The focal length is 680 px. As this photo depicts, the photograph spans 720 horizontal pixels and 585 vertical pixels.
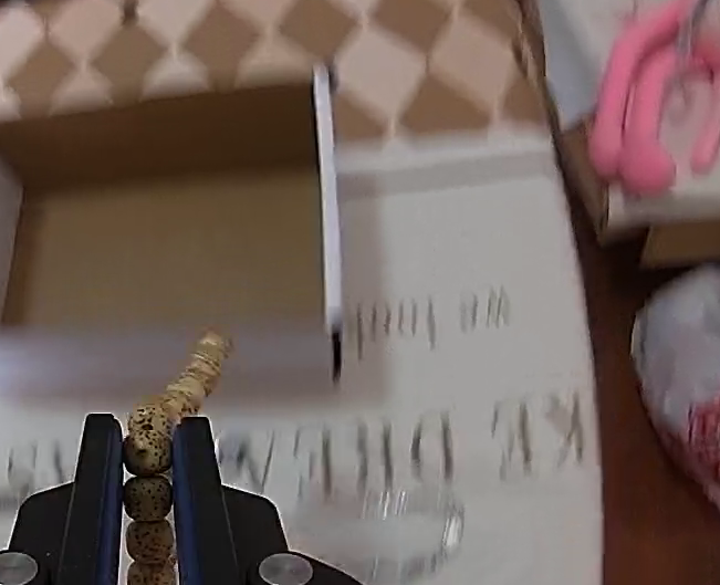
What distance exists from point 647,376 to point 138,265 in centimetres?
59.0

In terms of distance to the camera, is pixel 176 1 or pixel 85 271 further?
pixel 176 1

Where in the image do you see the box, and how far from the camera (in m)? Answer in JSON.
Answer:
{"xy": [152, 219], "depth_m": 0.344}

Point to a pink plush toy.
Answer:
(716, 42)

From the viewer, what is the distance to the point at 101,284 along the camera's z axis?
0.330 m

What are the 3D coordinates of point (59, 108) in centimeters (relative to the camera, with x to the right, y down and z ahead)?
(-14.0, -8.9, 29.4)

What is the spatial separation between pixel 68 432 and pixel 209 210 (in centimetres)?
13.4

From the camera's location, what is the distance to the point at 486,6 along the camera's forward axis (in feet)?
1.347

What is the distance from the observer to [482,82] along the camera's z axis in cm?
38.4

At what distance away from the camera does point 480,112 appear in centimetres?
37.5

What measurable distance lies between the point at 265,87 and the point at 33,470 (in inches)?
8.37

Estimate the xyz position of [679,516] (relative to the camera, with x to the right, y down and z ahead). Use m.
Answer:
(0.398, 0.257, 0.719)

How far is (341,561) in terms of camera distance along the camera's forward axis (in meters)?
0.281

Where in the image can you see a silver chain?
(384, 523)

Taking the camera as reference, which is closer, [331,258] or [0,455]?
[331,258]

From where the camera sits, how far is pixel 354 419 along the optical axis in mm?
306

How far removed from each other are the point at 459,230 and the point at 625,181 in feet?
1.180

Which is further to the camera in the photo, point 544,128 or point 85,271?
point 544,128

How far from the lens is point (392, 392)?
1.023ft

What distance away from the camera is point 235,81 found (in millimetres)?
297
